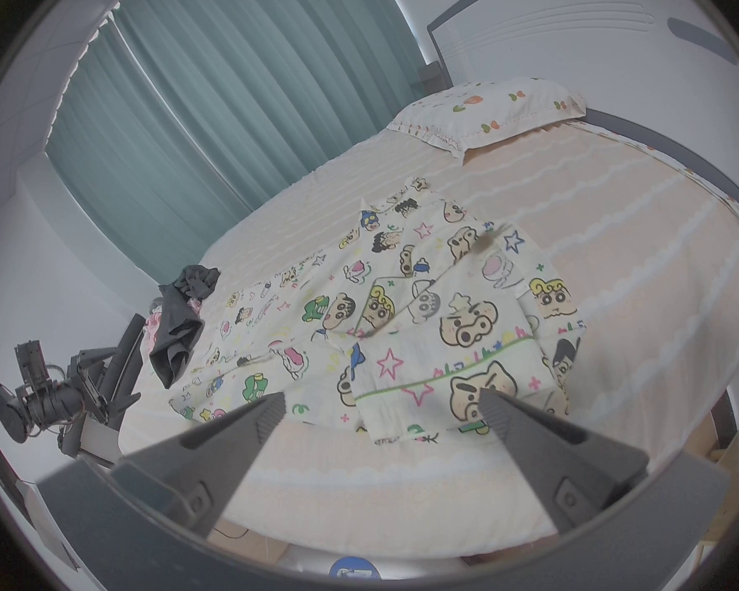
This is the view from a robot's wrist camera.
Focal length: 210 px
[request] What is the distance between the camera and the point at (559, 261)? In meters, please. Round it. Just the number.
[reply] 0.18
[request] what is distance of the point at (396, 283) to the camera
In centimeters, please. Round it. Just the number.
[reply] 26
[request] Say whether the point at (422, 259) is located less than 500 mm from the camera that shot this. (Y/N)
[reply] Y.
